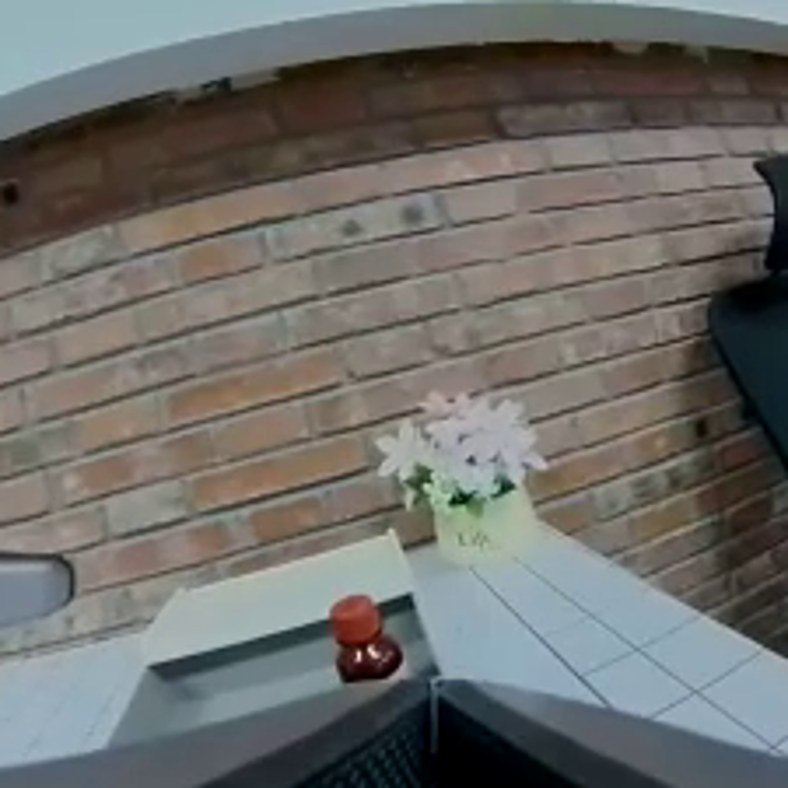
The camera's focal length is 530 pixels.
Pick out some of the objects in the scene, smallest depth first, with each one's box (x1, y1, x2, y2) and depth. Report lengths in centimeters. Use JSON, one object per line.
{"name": "red-brown bottle", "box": [329, 595, 403, 683], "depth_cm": 32.8}
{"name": "potted pink flower", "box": [375, 392, 546, 564], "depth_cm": 55.8}

